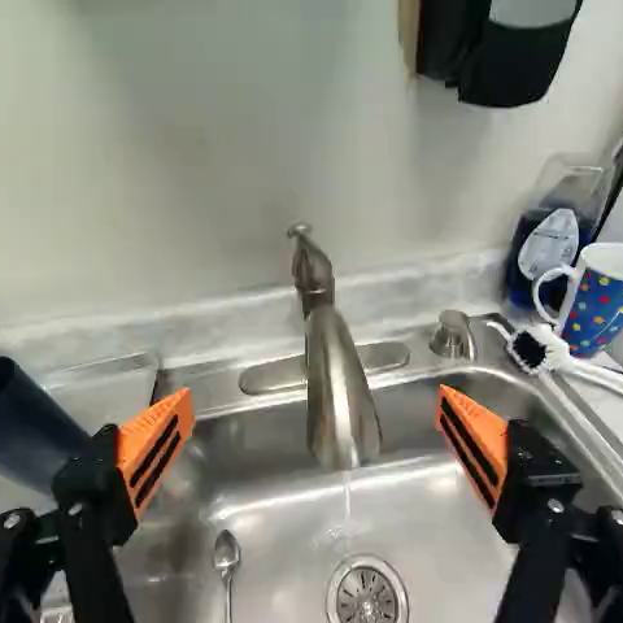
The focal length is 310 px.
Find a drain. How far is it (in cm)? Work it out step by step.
Pixel: (367, 593)
Edge pixels: (329, 589), (404, 589)
Span in the image = 404 - 329 = 75 px
True span: about 10.9 cm
Distance = focal length * true span / span in the image = 310 * 10.9 / 75 = 45.1 cm
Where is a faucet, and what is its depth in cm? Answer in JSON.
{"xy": [342, 404], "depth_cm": 20.4}
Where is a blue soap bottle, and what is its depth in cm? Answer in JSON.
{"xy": [530, 239], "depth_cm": 43.2}
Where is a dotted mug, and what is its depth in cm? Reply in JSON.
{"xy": [614, 303], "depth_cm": 36.7}
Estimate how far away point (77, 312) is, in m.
0.476
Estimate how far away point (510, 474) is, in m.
0.114
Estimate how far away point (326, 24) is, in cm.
30.3
